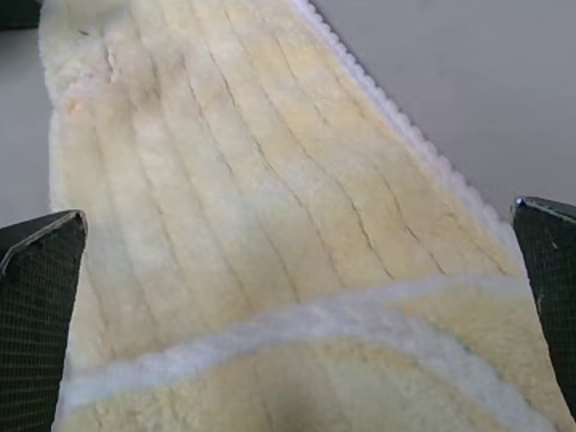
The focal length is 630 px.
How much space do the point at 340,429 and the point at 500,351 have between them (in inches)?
1.61

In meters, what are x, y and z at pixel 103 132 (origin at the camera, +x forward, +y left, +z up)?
(0.222, 0.066, 0.030)

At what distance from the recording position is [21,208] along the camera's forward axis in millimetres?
210

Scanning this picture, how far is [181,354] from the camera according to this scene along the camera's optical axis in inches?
6.37

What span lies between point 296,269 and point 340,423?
4.3 cm

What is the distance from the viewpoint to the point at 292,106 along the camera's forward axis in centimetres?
22.1

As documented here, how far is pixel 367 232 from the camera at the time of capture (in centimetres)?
17.7

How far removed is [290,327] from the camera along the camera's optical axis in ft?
0.524

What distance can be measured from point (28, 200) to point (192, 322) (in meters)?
0.085

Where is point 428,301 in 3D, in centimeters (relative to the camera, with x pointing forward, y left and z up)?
(15.9, -3.4, -2.1)

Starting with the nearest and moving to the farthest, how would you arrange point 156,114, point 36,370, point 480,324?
point 36,370
point 480,324
point 156,114

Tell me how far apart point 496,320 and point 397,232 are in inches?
1.41

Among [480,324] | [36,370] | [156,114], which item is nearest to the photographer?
[36,370]

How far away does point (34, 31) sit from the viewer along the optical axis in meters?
0.295

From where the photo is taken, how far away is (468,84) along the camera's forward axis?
0.235 metres

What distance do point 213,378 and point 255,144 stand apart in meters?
0.083

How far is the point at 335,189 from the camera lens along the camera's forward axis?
0.191 m

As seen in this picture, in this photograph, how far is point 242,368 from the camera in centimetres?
15.6

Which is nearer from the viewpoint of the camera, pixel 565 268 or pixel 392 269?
pixel 565 268

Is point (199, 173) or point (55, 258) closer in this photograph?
point (55, 258)

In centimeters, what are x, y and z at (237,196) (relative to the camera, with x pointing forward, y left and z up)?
(19.4, 1.6, 0.6)

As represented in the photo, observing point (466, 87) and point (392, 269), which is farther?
point (466, 87)

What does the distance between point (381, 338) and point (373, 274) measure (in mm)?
20
